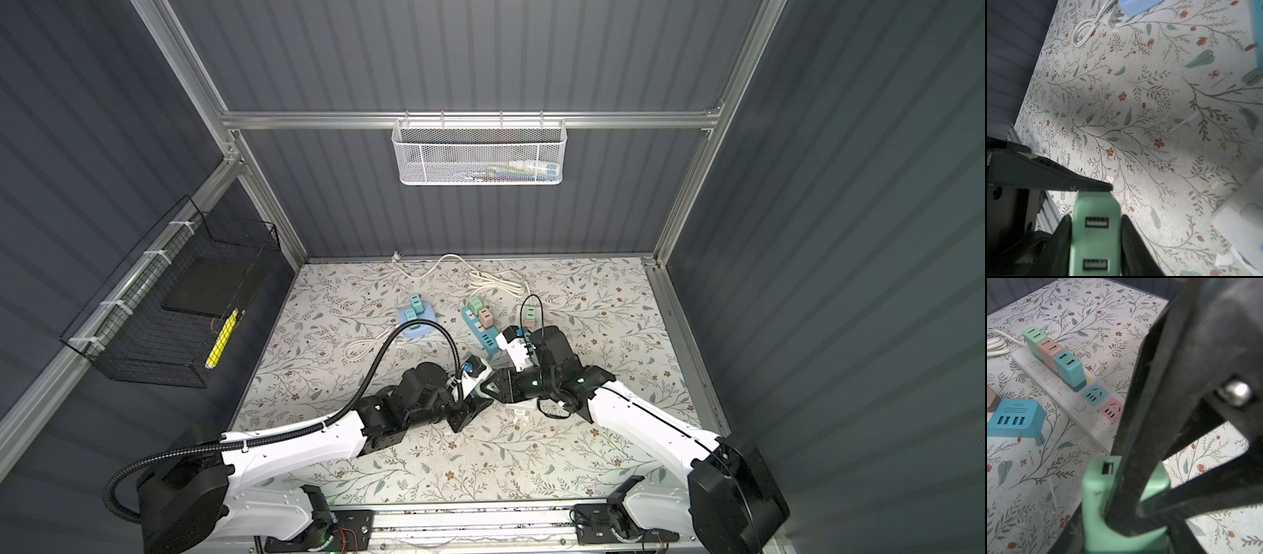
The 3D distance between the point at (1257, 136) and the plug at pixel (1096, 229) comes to 18.4 centimeters.
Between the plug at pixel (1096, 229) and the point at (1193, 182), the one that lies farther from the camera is the point at (1193, 182).
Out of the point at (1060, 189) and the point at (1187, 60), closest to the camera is the point at (1060, 189).
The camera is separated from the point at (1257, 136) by 18.3 centimeters.
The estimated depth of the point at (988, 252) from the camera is 8.5 centimeters.
